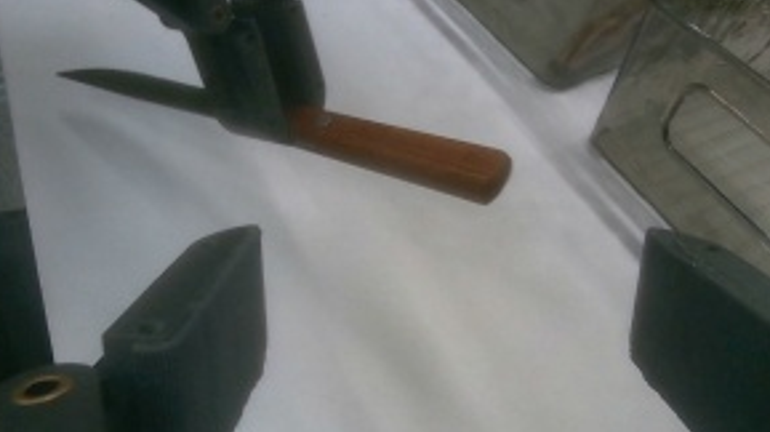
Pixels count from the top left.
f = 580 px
Query: Set the gripper width for the handle: how wide is it?
Result: 0.015 m
Query: At what distance from the camera does the handle appear?
Result: 0.164 m
